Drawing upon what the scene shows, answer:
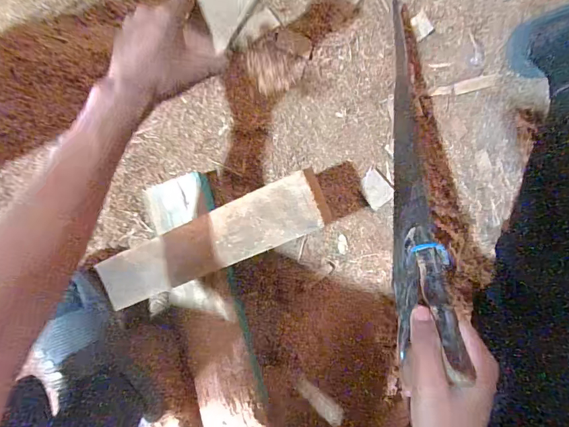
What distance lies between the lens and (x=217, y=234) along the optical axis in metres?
0.45

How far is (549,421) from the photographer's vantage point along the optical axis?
0.38 metres

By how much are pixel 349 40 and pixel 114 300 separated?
47.9 cm

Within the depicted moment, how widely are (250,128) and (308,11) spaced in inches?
7.28

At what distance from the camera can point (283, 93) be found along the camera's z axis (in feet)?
1.86

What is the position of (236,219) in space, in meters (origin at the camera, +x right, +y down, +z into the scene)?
(-0.054, 0.006, 0.438)

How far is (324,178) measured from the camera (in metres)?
0.56

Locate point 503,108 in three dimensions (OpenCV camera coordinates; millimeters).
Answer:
(311, -149, 556)

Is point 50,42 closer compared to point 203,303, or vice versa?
point 203,303

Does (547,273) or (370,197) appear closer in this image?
(547,273)

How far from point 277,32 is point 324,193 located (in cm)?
24.0

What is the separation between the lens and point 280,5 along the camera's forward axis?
21.90 inches

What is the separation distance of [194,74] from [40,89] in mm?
368

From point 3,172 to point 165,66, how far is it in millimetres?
432

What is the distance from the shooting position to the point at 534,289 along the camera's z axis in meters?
0.43

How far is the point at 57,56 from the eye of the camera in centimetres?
60.4

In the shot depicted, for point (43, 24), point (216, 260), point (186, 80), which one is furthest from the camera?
point (43, 24)

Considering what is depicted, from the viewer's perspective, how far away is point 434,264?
0.34 metres

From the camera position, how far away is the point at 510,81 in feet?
1.82

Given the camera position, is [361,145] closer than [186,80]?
No

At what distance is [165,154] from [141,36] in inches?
9.73

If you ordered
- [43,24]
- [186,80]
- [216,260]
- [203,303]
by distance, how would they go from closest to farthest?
[186,80]
[216,260]
[203,303]
[43,24]

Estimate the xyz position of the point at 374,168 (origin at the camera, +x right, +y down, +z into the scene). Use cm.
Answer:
(13.0, -6.4, 56.2)
